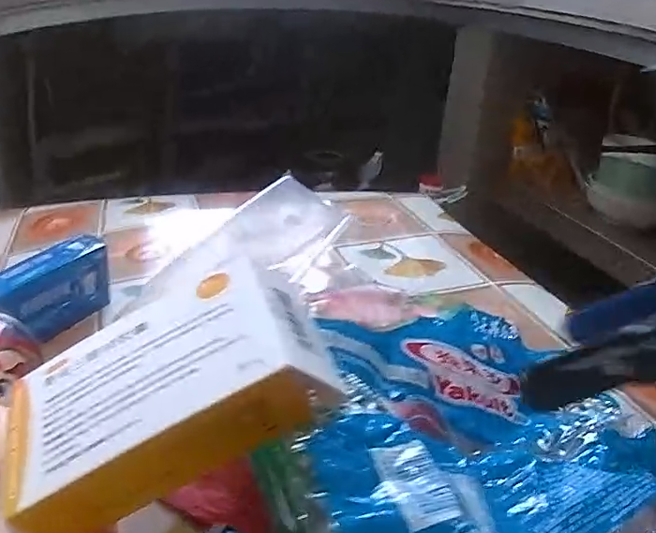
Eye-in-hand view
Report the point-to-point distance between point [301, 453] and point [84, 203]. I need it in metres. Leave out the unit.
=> 0.497
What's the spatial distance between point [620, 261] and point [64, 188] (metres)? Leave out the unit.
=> 1.419
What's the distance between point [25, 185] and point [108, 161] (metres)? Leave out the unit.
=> 0.242
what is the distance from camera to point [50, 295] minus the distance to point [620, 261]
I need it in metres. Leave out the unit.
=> -0.495
